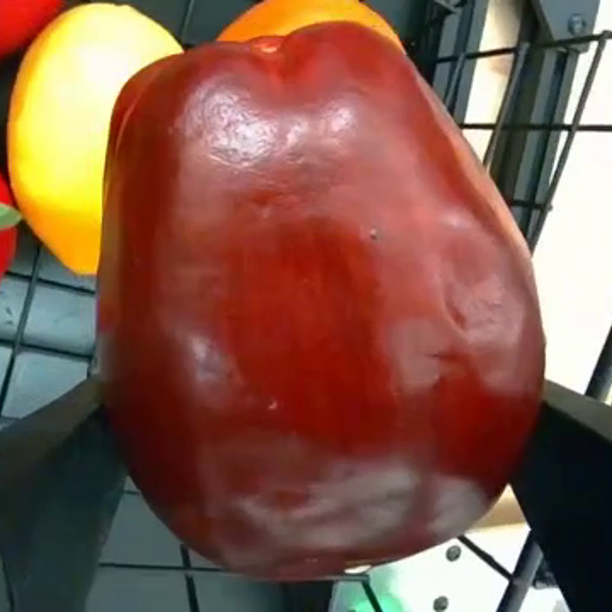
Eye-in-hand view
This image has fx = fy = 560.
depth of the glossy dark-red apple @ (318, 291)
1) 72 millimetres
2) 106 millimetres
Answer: 1
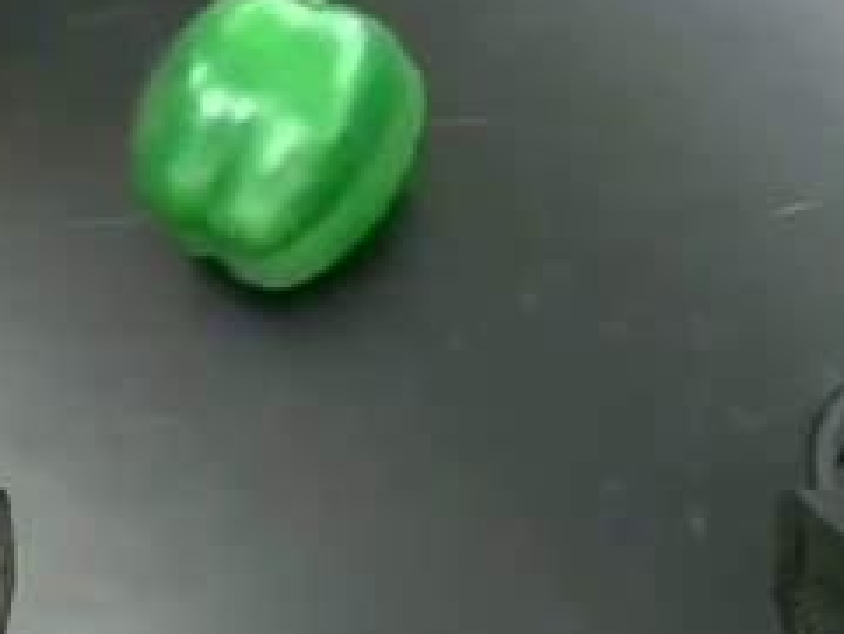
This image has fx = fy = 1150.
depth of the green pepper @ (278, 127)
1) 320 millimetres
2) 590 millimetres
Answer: 1
